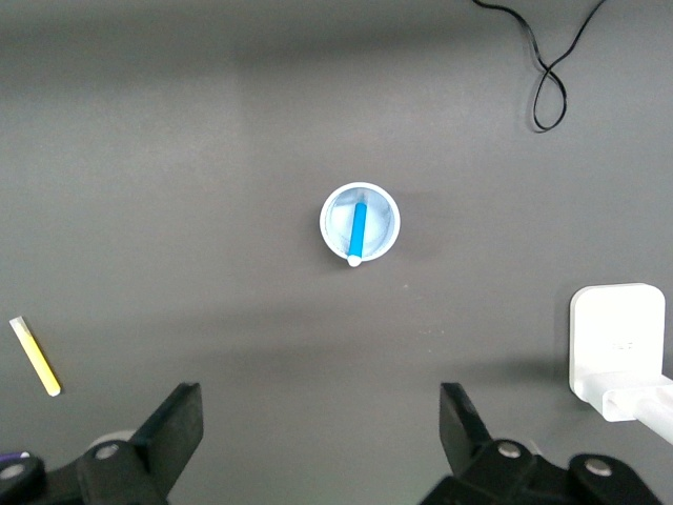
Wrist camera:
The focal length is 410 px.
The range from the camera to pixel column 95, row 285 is 0.600 meters.
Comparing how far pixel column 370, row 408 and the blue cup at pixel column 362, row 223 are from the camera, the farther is pixel column 370, row 408.
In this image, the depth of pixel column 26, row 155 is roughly 0.571 meters.
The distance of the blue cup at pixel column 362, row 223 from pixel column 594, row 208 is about 0.320 meters.
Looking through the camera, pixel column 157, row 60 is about 0.537 meters away.
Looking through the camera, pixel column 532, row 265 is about 0.558 meters away.
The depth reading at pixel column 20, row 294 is 0.609 meters.
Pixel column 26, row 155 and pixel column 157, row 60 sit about 0.235 meters from each other.
